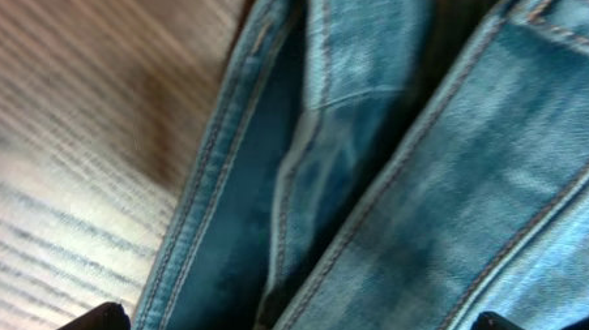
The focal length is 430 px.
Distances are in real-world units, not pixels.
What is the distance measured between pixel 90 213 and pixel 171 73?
0.157ft

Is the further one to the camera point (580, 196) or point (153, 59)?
point (153, 59)

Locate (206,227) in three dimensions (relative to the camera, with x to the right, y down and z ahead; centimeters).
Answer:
(-2.6, 1.8, 12.4)

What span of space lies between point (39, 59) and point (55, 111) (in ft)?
0.044

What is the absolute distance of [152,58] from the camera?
11.1cm

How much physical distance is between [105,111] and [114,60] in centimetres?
1.4

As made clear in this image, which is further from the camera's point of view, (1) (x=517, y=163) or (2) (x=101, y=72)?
(2) (x=101, y=72)

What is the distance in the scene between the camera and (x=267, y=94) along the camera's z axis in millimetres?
112

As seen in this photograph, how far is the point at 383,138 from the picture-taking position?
0.105 m

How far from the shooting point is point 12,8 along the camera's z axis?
10.2 centimetres

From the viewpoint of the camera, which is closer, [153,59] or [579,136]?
[579,136]

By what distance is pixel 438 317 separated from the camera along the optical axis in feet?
0.338

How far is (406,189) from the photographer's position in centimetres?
9.8

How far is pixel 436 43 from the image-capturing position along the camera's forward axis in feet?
0.332

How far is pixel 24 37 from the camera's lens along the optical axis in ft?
0.342

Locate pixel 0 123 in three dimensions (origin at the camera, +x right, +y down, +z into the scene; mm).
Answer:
(-76, -11, 110)

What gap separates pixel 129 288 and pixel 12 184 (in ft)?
0.152

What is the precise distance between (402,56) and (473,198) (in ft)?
0.120

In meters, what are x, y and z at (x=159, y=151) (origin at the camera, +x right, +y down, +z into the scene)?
(-0.038, -0.004, 0.121)

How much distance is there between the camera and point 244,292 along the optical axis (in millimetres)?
133

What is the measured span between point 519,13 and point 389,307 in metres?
0.072
